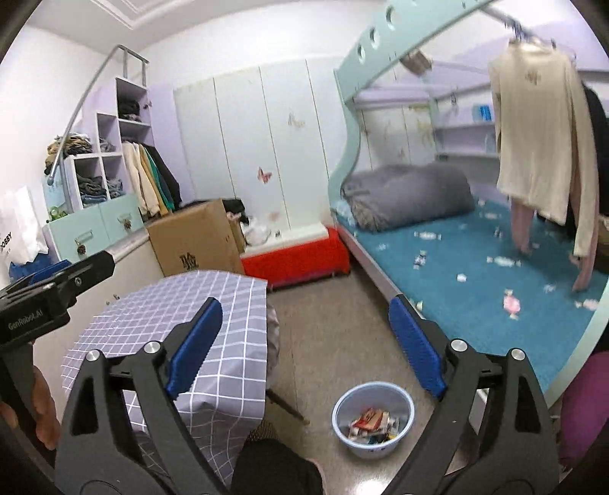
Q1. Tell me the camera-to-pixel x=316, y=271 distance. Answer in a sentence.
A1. Pixel x=316, y=271 has a depth from the camera of 1.79 m.

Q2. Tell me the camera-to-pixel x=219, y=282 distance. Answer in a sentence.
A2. Pixel x=219, y=282 has a depth from the camera of 0.58 m.

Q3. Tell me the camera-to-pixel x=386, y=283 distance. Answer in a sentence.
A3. Pixel x=386, y=283 has a depth from the camera of 1.00 m.

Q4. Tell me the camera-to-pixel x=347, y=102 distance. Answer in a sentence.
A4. Pixel x=347, y=102 has a depth from the camera of 1.72 m.

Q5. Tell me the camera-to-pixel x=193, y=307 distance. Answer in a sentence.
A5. Pixel x=193, y=307 has a depth from the camera of 0.48 m.

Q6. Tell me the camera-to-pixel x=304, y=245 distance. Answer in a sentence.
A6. Pixel x=304, y=245 has a depth from the camera of 1.72 m.

